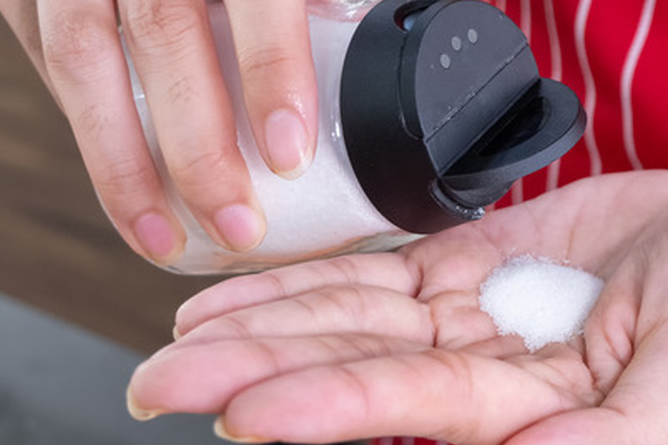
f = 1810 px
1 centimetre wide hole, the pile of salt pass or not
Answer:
No.
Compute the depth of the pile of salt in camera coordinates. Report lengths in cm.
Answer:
43.8 centimetres.
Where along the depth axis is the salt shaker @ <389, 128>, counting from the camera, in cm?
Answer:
39.3 centimetres.
